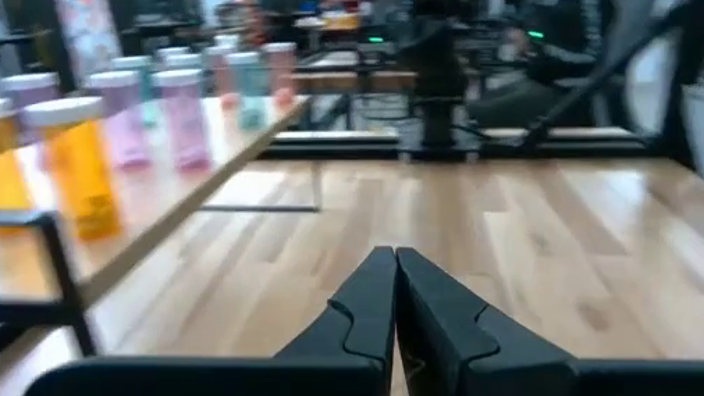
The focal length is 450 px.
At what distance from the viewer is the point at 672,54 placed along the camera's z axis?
65.5cm

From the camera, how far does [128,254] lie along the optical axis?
0.206m

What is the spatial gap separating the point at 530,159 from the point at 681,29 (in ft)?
0.907

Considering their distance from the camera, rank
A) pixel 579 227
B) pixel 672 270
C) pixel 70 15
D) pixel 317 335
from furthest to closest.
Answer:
1. pixel 70 15
2. pixel 579 227
3. pixel 672 270
4. pixel 317 335

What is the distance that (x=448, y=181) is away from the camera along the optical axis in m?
0.661

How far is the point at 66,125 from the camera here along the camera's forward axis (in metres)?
0.206

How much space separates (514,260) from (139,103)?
362mm

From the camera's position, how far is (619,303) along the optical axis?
380mm

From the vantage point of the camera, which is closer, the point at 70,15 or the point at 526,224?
the point at 526,224

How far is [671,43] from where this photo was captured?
65.0cm

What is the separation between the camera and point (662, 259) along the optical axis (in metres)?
0.439

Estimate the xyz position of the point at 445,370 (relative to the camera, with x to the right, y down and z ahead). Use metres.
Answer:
(0.014, 0.026, 0.068)

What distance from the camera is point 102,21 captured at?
158.97 inches

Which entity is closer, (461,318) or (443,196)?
(461,318)

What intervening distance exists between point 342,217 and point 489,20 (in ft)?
0.987

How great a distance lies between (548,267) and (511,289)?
2.31 inches

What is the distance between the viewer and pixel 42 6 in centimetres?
367.7

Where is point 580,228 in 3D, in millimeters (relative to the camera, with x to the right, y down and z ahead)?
(260, 35, 505)

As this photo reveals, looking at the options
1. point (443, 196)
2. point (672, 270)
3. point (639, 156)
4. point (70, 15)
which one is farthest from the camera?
point (70, 15)

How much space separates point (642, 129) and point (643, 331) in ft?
1.696

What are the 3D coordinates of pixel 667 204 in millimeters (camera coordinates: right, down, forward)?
(395, 9, 552)

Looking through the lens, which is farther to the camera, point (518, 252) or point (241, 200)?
point (241, 200)

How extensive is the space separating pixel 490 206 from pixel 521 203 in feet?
0.136
